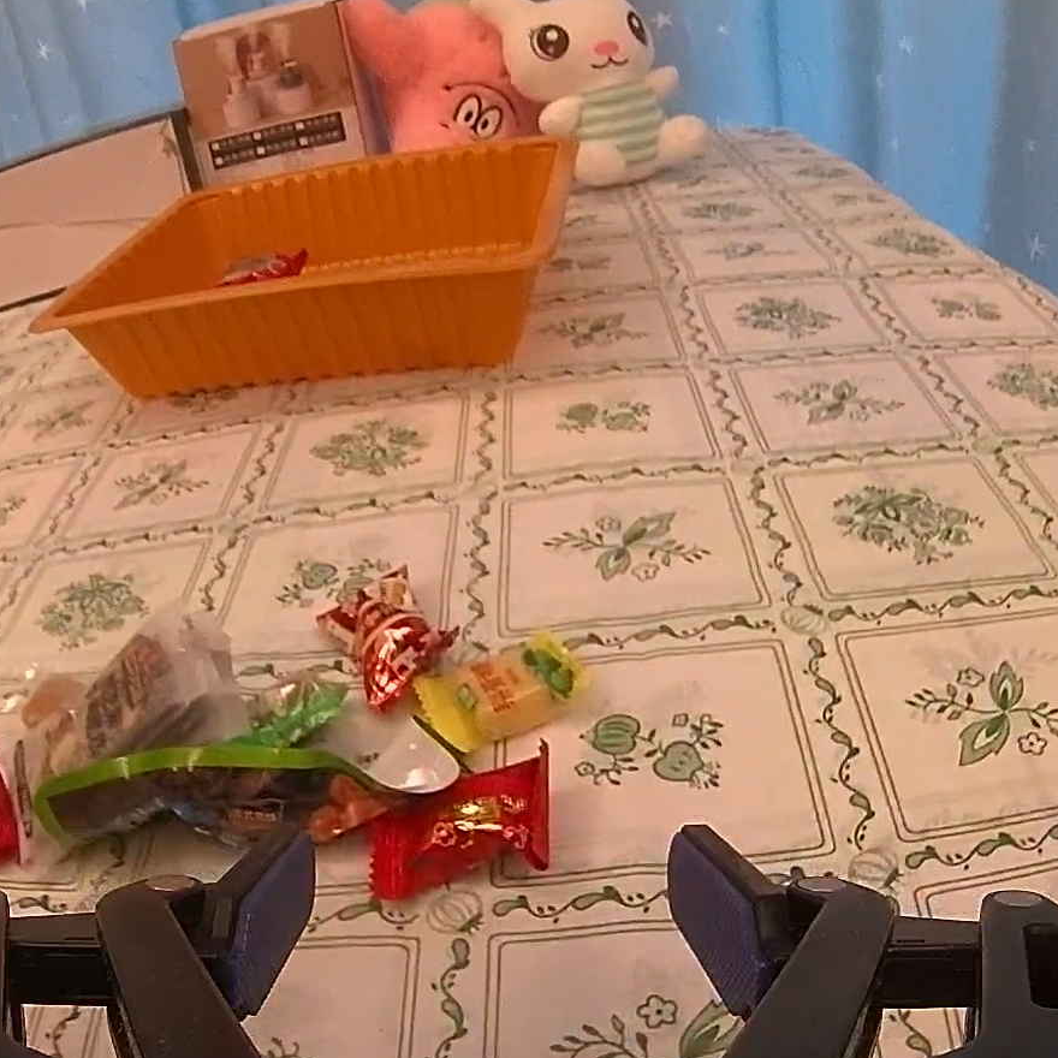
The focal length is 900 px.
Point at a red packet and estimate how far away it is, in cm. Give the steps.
Position in the image: (463, 831)
Edge pixels: (367, 844), (548, 806)
Size in the image = √((548 - 367)² + (844 - 806)²) = 185 px
Physical size ≈ 4.6 cm
Distance = focal length · physical size / size in the image = 900 · 4.6 / 185 = 22.4 cm
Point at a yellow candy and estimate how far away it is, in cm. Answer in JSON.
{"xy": [499, 693], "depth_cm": 24.5}
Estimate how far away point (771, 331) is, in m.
0.410
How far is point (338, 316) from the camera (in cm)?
39.4
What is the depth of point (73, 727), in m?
0.239
